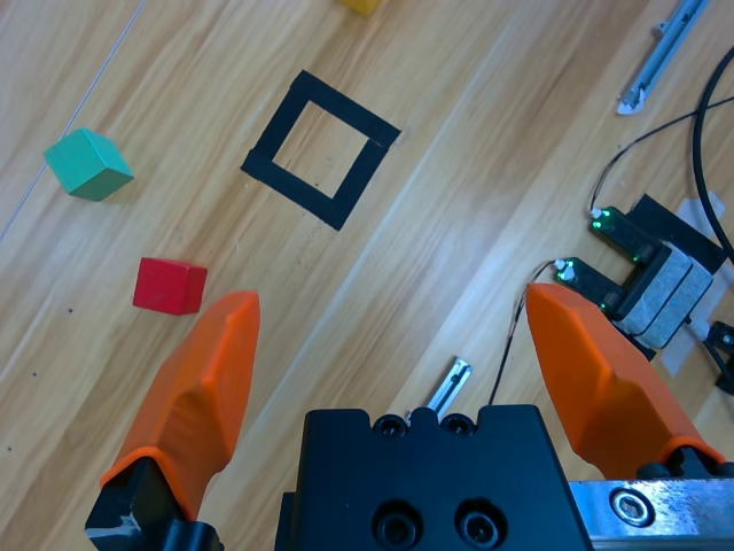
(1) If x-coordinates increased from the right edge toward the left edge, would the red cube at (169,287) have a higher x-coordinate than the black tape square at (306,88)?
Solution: yes
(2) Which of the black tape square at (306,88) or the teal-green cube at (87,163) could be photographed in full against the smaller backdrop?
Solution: the teal-green cube
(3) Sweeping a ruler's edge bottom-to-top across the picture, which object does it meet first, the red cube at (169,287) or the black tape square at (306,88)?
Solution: the red cube
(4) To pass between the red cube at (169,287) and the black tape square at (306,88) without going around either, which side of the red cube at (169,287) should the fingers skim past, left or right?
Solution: right
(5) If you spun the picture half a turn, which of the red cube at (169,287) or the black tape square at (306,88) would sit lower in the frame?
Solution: the black tape square
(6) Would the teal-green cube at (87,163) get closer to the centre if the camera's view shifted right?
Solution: no
